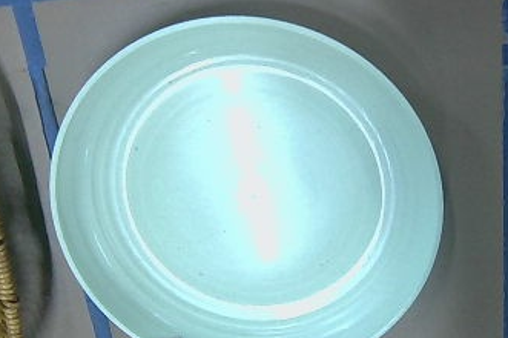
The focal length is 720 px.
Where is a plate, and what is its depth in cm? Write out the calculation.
Location: (246, 182)
Opposite edges: (51, 196), (441, 196)
Size in pixels = 441 - 51 = 390 px
Actual size ≈ 19.5 cm
Distance = focal length · actual size / size in pixels = 720 · 19.5 / 390 = 36.0 cm
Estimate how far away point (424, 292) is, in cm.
40.5
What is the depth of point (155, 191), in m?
0.38
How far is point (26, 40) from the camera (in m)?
0.36
